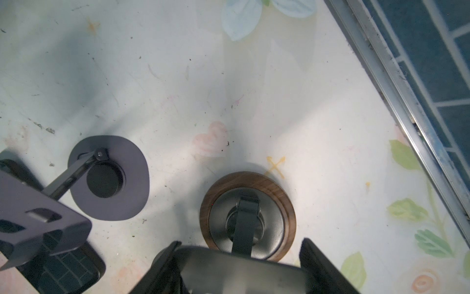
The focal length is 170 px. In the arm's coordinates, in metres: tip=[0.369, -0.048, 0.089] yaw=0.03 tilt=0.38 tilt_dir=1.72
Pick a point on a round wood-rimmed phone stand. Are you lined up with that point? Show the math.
Round wood-rimmed phone stand: at (248, 180)
Where the gripper would land: (240, 198)
Offset right in the picture ~ 0.008 m
Offset up in the picture ~ 0.022 m
Picture right, in the arm's axes = (cos(yaw), sin(yaw)) = (cos(0.03), sin(0.03)) = (1.000, 0.030)
Picture up, in the arm's axes = (-sin(yaw), cos(yaw)) = (-0.030, 1.000)
Move = offset right * picture right + offset up * picture up = 0.008 * (1.000, 0.030) + 0.022 * (-0.030, 1.000) = (0.007, 0.022) m
New position = tip + move = (0.369, -0.048) + (0.007, 0.022) = (0.376, -0.026) m
Distance to move = sqrt(0.007**2 + 0.022**2) = 0.023 m
Lined up (within 0.02 m)? 0.023 >= 0.02, so no
